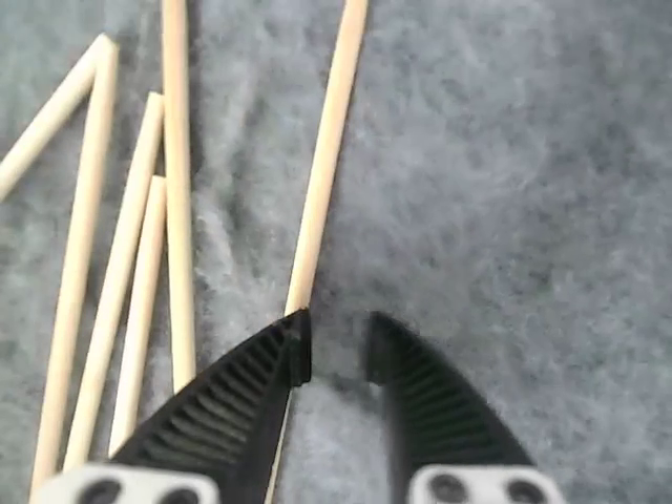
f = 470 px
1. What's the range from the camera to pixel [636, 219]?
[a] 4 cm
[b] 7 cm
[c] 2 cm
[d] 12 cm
[d]
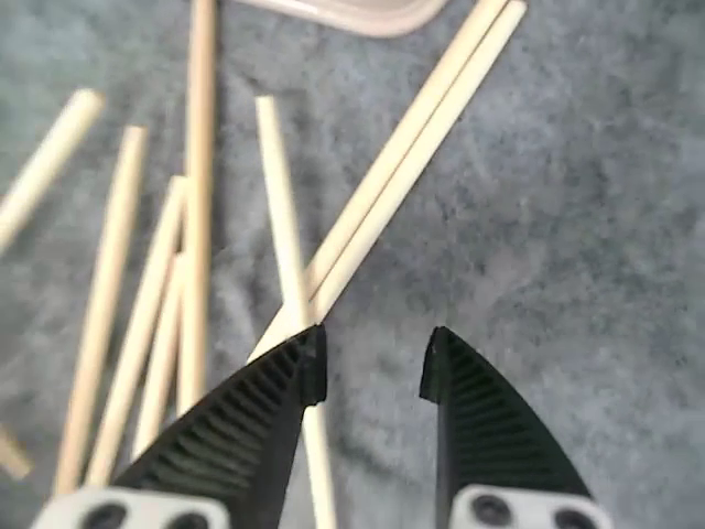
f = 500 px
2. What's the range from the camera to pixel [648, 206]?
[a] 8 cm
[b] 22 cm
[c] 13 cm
[c]
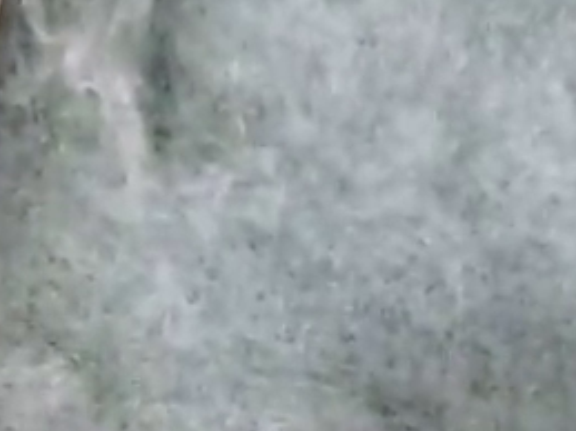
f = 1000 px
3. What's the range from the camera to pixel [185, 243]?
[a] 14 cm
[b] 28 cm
[a]
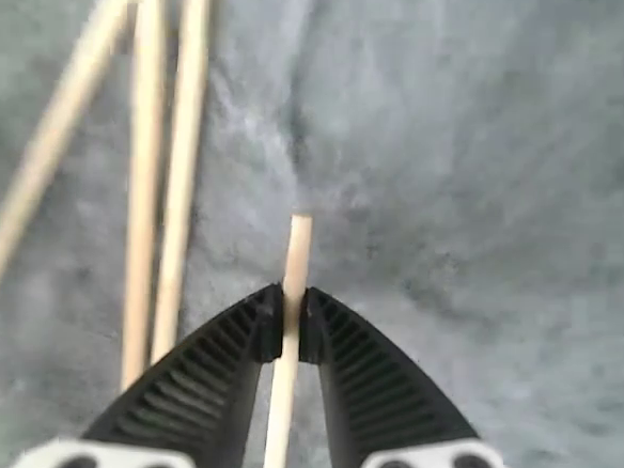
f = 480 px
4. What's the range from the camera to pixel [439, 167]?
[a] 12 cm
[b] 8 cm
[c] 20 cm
[a]
